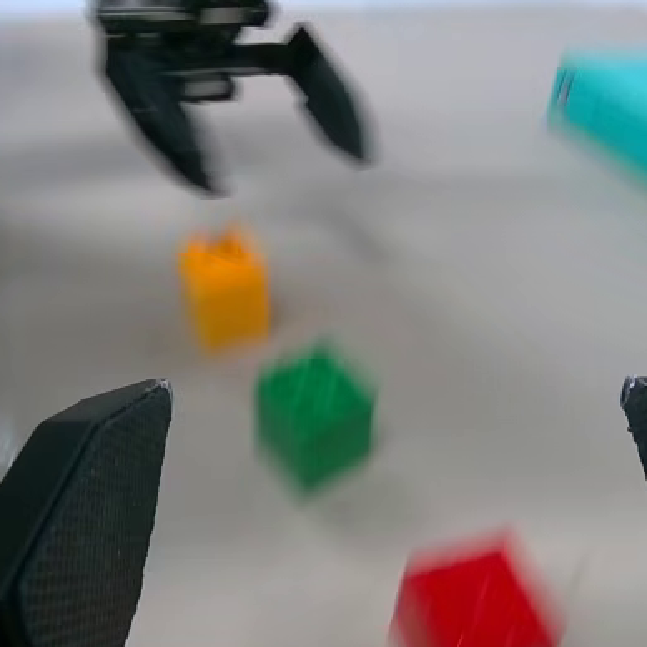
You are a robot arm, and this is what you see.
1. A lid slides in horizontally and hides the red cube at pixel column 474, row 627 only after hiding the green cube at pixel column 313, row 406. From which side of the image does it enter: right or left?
Left.
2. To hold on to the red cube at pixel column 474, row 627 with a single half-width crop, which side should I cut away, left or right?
Left.
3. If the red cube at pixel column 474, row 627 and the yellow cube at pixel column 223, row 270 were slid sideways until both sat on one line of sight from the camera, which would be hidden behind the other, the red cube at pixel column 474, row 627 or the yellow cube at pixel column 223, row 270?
The yellow cube.
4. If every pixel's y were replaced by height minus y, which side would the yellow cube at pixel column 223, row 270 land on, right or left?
Left.
